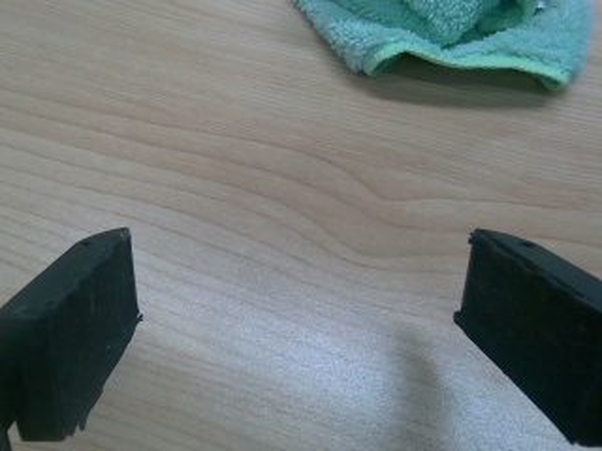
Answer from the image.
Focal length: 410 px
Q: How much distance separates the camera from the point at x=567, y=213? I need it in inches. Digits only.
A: 5.9
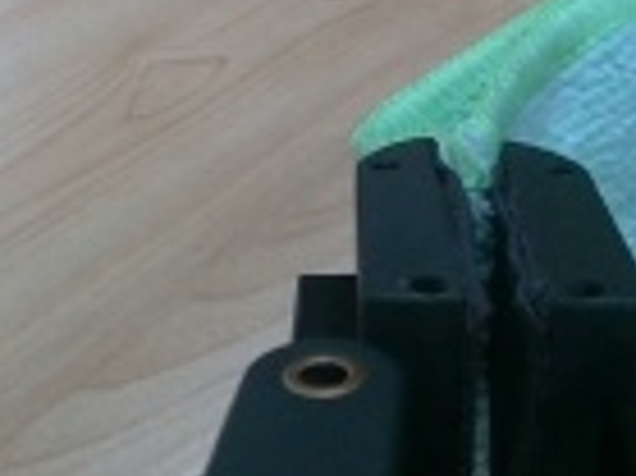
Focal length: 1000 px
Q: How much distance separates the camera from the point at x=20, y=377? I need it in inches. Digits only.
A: 7.9
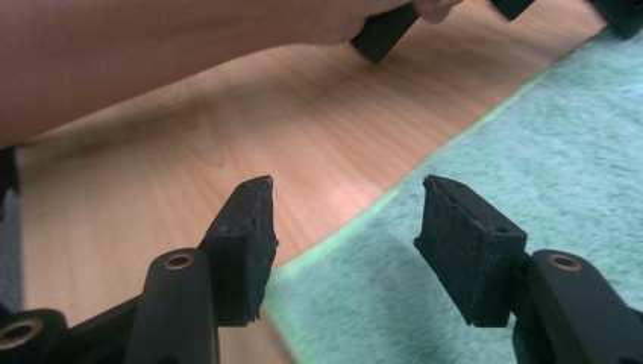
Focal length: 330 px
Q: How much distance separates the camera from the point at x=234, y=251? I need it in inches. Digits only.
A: 2.8
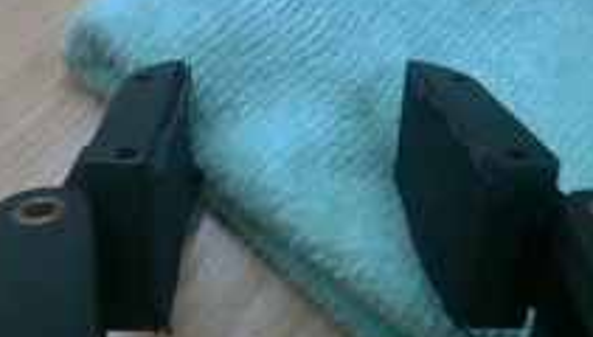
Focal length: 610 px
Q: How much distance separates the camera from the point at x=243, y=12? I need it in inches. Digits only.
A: 4.0
